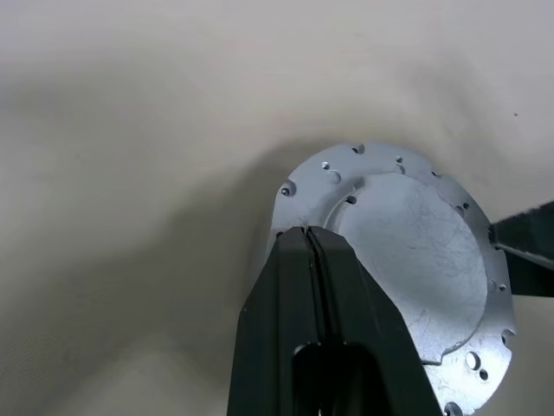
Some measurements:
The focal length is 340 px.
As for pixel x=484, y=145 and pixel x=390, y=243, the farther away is pixel x=484, y=145.
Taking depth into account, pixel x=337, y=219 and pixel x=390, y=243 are 0.8 inches apart.
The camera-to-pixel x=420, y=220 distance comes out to 4.7 inches.
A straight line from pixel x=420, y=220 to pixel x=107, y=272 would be 4.1 inches long.
